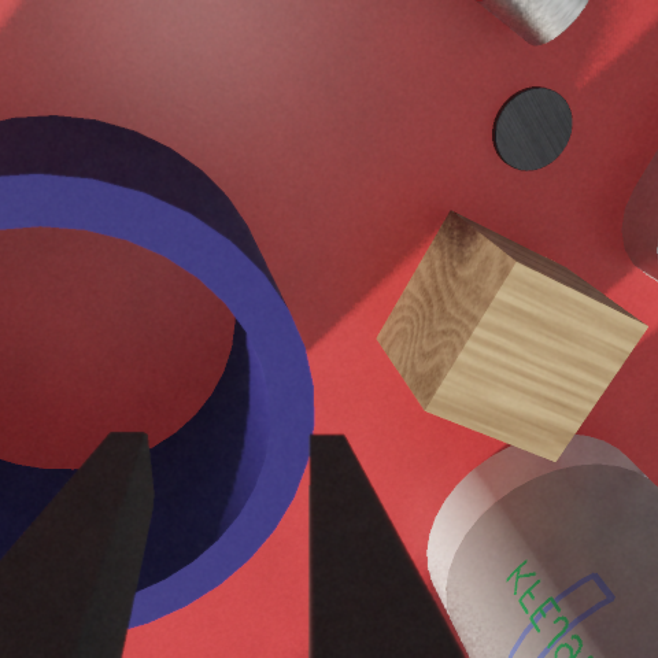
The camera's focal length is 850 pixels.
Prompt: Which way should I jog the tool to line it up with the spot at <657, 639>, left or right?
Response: right

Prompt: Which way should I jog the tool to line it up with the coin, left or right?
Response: right

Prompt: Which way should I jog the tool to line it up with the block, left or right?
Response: right

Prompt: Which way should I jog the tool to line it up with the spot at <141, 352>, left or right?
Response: left

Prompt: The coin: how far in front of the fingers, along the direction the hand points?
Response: around 9.8 cm

